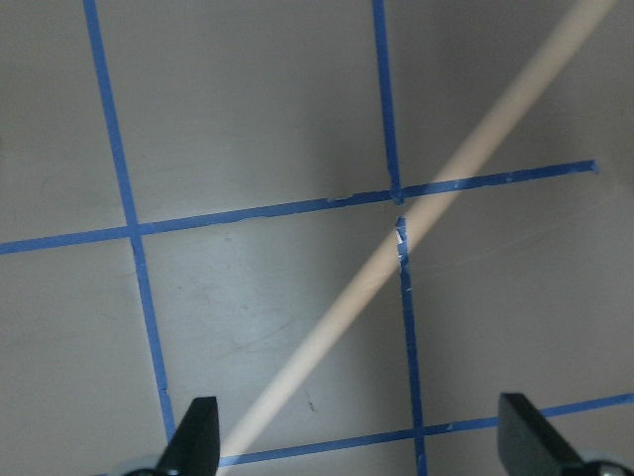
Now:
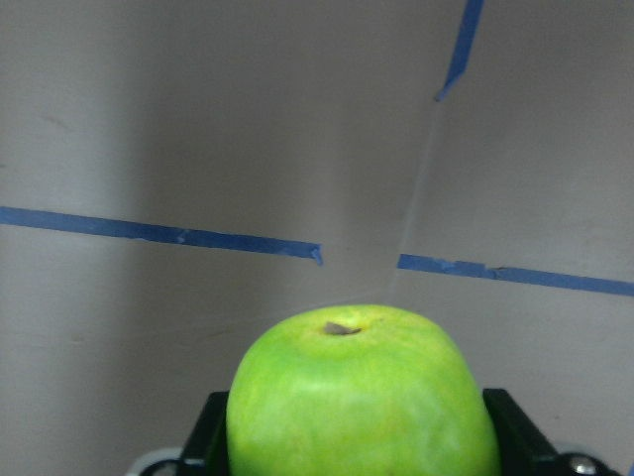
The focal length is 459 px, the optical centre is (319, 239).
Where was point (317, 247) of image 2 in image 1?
[593, 161]
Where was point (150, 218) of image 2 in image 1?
[487, 172]
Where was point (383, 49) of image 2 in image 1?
[605, 24]
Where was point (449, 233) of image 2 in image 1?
out of view
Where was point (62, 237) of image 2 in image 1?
[439, 198]
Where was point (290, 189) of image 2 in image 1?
[568, 128]
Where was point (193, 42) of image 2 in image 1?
[495, 58]
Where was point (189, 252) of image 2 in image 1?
[514, 187]
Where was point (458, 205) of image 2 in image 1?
out of view
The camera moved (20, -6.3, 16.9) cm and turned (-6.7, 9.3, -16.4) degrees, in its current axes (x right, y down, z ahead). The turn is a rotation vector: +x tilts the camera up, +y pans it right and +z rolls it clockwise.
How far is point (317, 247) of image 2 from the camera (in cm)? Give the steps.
Same point in image 1: (593, 161)
Lens distortion: small
Corrected for the turn = (593, 161) rotated by (6.7, -9.3, 16.4) degrees = (521, 180)
Parallax in x = 521 - 317 = 204 px
Pixels from centre = 521 - 319 = 202 px
Depth = (focal length * move right - pixels from centre * move ahead) / parallax = (459 * 20 - 202 * 16.9) / 204 = (9180 - 3413.8) / 204 = 5766.2 / 204 = 28.3 cm
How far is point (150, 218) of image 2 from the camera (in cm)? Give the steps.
Same point in image 1: (487, 172)
Lens distortion: small
Corrected for the turn = (487, 172) rotated by (6.7, -9.3, 16.4) degrees = (429, 160)
Parallax in x = 429 - 150 = 279 px
Pixels from centre = 429 - 319 = 110 px
Depth = (focal length * move right - pixels from centre * move ahead) / parallax = (459 * 20 - 110 * 16.9) / 279 = (9180 - 1859) / 279 = 7321 / 279 = 26.2 cm
